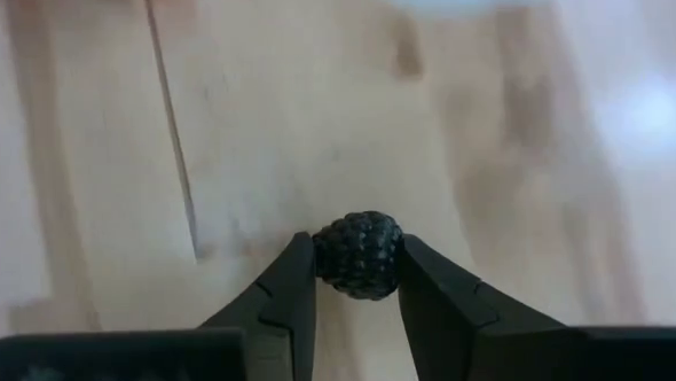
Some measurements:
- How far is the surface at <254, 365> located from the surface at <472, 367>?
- 1.6 inches
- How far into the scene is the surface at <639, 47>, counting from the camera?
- 5.5 inches
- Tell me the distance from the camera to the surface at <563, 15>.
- 5.4 inches
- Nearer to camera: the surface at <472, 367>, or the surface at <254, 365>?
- the surface at <254, 365>
